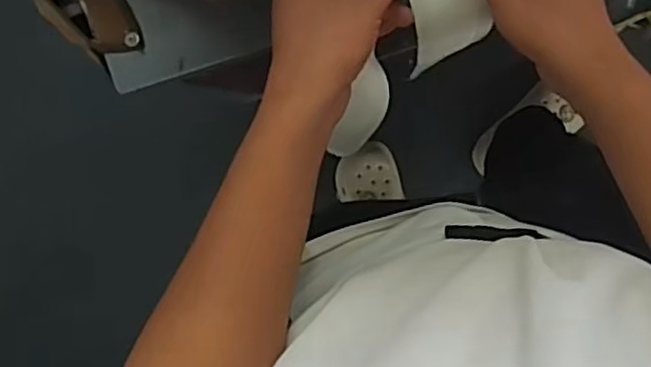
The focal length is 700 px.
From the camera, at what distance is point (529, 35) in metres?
0.391

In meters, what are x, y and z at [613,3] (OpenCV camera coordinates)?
(0.520, -0.324, 1.217)

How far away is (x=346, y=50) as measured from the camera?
1.280 feet

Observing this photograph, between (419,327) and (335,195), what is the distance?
0.943 meters

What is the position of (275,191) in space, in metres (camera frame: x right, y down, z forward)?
(-0.027, 0.004, 0.386)

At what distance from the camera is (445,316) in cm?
32.0

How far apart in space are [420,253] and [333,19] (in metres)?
0.140

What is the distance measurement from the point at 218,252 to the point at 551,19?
22.6 centimetres

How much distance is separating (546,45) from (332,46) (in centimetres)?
12.1

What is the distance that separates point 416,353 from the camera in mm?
302

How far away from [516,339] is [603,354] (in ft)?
0.113

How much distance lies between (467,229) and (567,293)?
0.119m

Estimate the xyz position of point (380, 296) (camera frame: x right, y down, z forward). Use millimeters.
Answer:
(28, 57, 357)

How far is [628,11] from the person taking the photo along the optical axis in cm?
121.1

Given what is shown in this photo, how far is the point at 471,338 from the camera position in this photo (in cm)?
29.9

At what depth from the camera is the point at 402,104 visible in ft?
4.111

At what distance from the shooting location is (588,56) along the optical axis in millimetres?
373

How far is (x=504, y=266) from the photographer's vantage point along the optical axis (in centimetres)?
34.1
